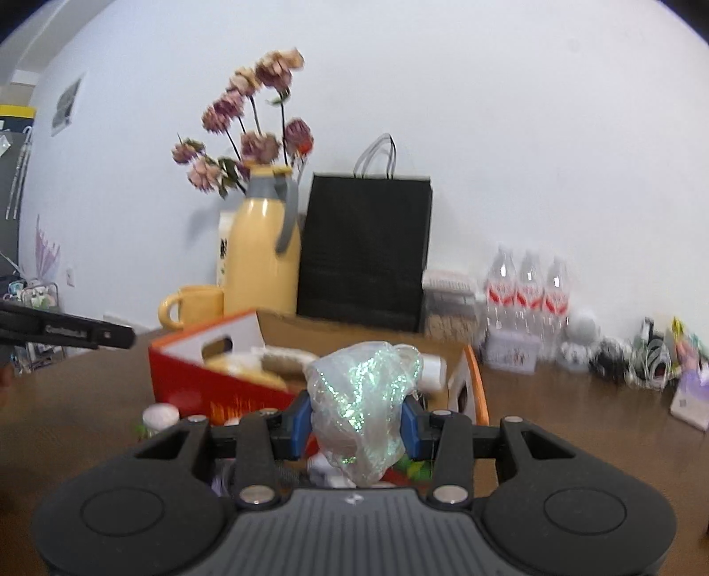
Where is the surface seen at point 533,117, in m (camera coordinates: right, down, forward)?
(0.406, -0.462, 0.566)

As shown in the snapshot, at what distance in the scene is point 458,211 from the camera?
66.7 cm

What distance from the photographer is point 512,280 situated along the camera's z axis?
0.635 m

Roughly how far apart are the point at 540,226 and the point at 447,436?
0.698m

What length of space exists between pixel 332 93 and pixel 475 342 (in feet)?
2.232

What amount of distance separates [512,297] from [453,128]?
399 mm

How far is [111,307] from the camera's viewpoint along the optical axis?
3.522ft

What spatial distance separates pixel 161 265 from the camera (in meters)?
0.942

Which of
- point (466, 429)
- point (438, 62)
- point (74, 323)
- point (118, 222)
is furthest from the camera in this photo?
point (118, 222)

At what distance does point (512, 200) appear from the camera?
0.628 metres

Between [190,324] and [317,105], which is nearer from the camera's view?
[190,324]

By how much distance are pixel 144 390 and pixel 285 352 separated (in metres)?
0.189

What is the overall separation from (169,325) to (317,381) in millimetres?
526

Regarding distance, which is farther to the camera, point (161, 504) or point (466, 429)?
point (466, 429)

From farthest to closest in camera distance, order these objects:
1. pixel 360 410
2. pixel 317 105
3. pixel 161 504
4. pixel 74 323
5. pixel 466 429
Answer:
1. pixel 317 105
2. pixel 74 323
3. pixel 360 410
4. pixel 466 429
5. pixel 161 504

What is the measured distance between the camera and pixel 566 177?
22.63 inches

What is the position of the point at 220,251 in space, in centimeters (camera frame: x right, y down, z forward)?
(-28.7, -14.6, 64.8)

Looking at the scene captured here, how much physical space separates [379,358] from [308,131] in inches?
22.27

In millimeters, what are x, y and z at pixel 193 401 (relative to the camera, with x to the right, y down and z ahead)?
(-159, 80, 290)

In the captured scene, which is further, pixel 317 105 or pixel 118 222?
pixel 118 222

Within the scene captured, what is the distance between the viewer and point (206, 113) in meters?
0.577

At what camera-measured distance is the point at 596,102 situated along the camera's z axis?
19.61 inches

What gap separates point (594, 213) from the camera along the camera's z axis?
0.570 meters
